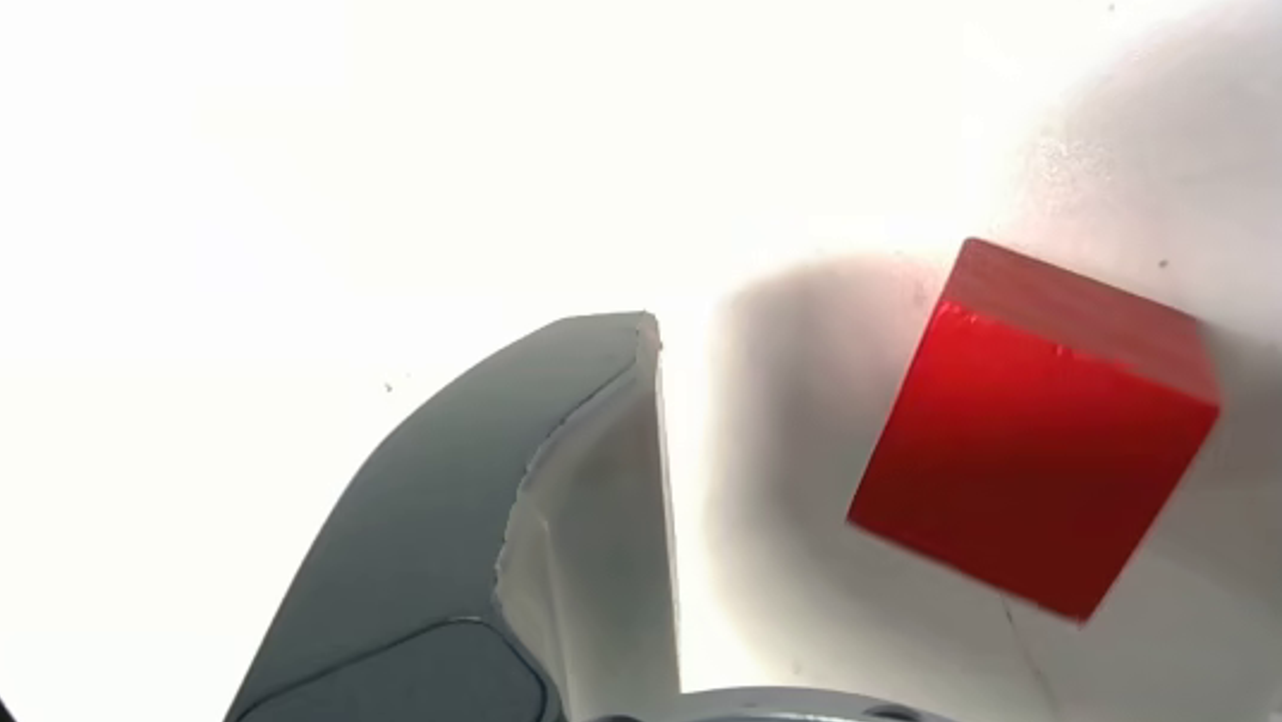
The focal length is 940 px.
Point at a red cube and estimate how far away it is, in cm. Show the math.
Location: (1036, 429)
Edges: (907, 372), (1175, 487)
Span in pixels = sqrt((1175 - 907)^2 + (487 - 372)^2) = 292 px
Physical span: about 3.6 cm
Depth = focal length * physical span / span in pixels = 940 * 3.6 / 292 = 11.6 cm
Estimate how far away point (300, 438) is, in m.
0.250
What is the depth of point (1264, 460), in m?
0.160
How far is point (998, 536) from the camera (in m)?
0.126
